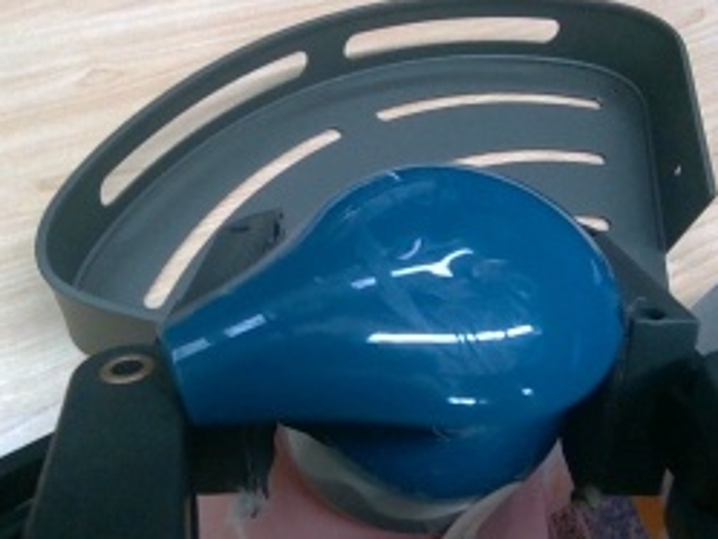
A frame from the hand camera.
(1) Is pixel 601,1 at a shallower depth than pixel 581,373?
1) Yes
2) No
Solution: 2
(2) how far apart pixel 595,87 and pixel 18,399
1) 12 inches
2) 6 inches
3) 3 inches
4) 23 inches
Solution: 1
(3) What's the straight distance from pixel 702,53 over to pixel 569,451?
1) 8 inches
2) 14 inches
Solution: 2
